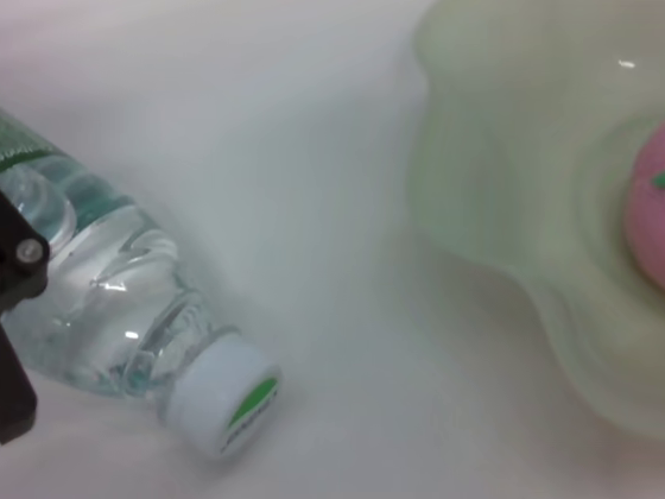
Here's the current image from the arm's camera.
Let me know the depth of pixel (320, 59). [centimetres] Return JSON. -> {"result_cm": 30.9}
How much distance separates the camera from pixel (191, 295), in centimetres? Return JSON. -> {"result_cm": 20.9}
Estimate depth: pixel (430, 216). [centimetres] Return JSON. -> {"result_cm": 20.7}
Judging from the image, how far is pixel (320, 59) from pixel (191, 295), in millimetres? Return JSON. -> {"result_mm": 143}
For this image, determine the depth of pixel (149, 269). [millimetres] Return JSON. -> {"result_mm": 206}
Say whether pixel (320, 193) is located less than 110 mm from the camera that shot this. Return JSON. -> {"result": false}
